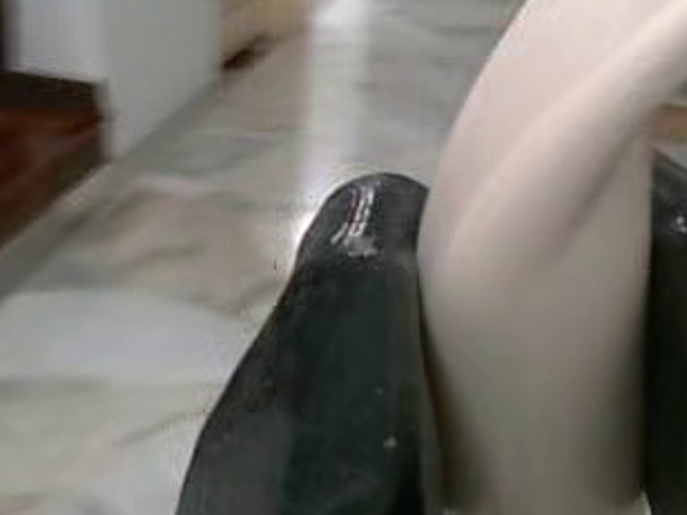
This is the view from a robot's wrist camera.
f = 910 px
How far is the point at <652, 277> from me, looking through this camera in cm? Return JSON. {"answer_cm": 6.9}
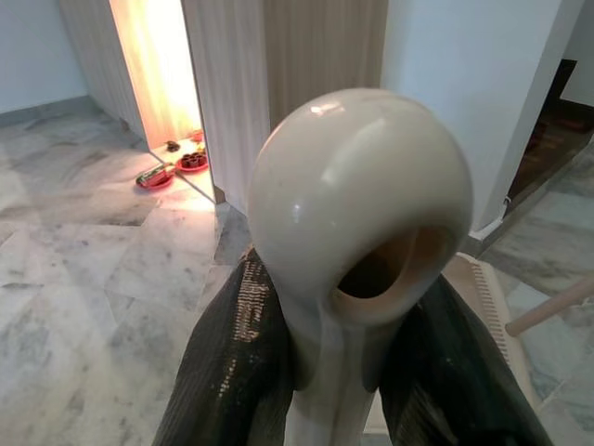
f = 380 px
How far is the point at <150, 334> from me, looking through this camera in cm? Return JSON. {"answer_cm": 102.4}
